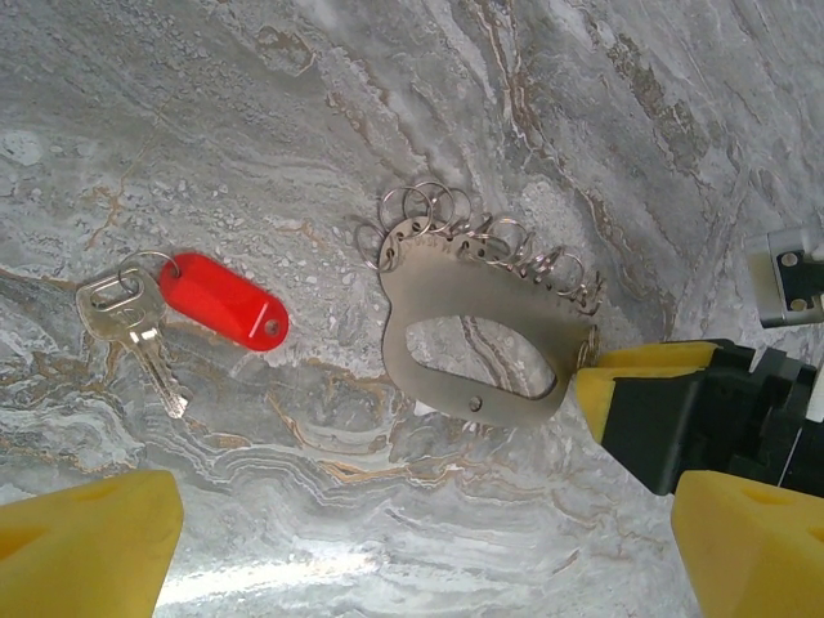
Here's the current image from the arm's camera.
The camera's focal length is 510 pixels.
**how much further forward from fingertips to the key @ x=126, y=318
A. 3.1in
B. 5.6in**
A

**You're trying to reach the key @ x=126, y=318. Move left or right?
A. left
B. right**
A

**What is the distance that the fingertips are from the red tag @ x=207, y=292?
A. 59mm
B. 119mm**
B

